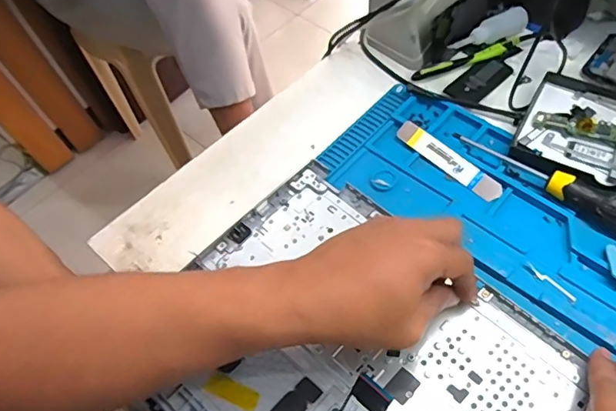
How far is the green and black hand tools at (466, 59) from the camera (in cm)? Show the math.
Edges: (415, 73), (533, 37)
Actual span across the line of sight ≈ 13.2 cm
Span in pixels = √((533 - 415)² + (73 - 37)²) = 123 px
Focal length ≈ 500 px
Depth = focal length × actual span / span in pixels = 500 × 13.2 / 123 = 53.7 cm
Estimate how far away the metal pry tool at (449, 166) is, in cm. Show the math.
Edges: (399, 128), (500, 198)
Actual span across the line of sight ≈ 11.6 cm
Span in pixels = √((500 - 399)² + (198 - 128)²) = 123 px
Depth = focal length × actual span / span in pixels = 500 × 11.6 / 123 = 47.2 cm
